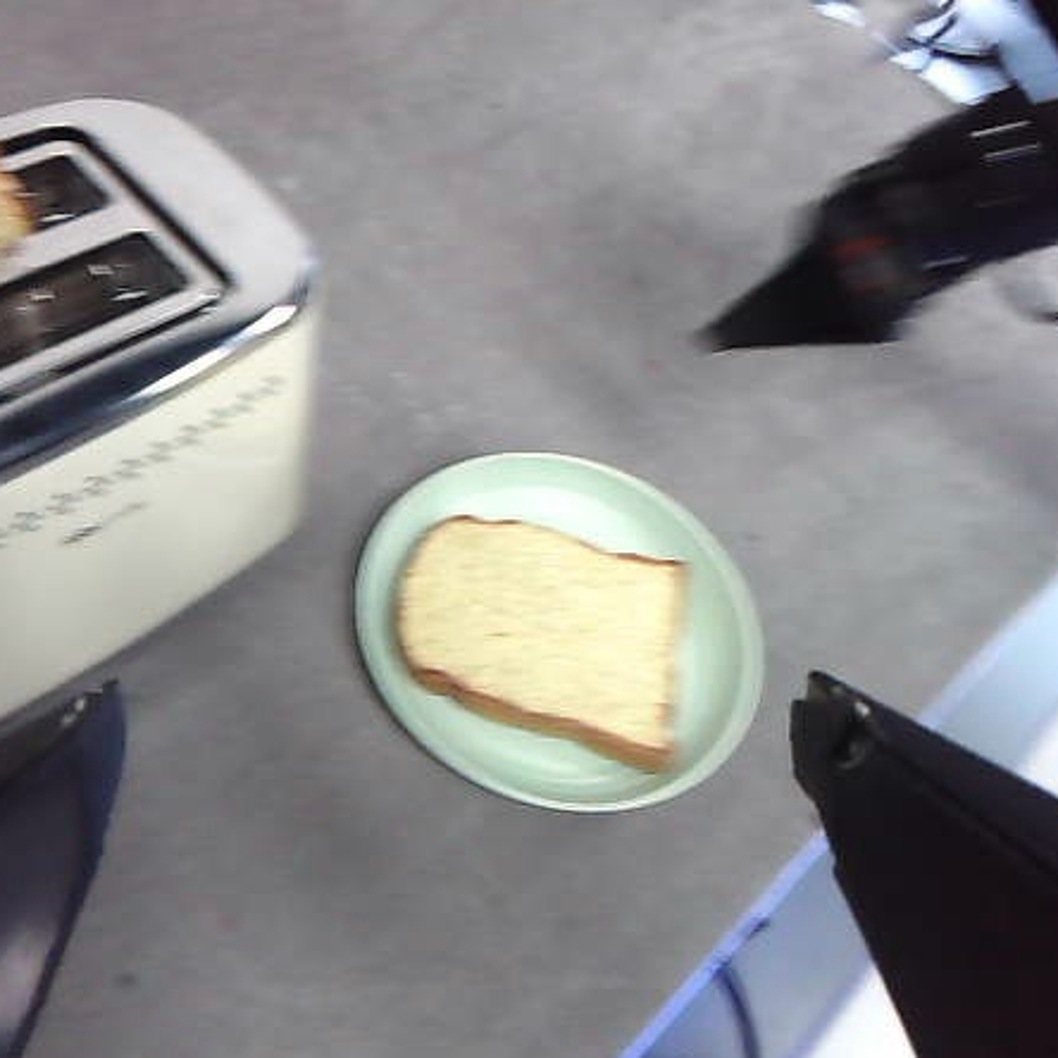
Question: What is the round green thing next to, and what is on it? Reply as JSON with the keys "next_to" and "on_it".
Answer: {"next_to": "toaster", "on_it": "slice of bread"}

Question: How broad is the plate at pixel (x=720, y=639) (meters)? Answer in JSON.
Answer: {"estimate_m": 0.213}

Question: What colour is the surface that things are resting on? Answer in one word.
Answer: Grey

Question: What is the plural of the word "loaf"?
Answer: Loaves

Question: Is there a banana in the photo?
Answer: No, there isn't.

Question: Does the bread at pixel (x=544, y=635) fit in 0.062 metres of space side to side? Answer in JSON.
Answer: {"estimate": false}

